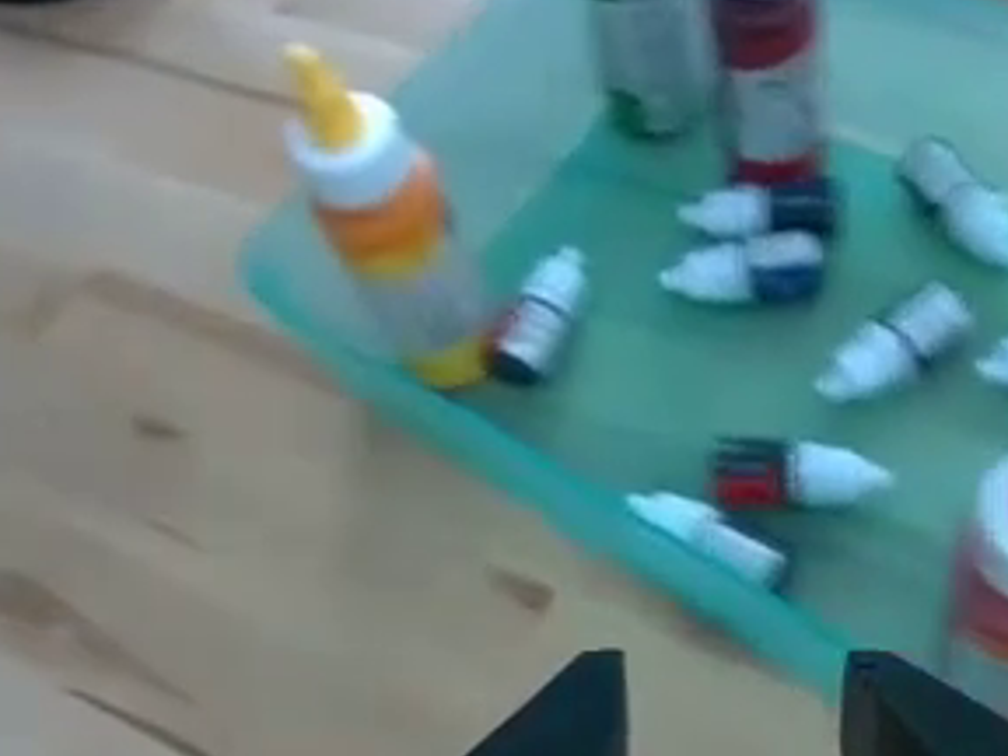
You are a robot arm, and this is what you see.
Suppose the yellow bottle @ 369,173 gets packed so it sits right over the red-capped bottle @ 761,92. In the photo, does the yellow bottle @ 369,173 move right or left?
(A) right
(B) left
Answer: A
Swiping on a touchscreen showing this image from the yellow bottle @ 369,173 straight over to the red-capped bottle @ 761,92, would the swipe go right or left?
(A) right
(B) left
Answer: A
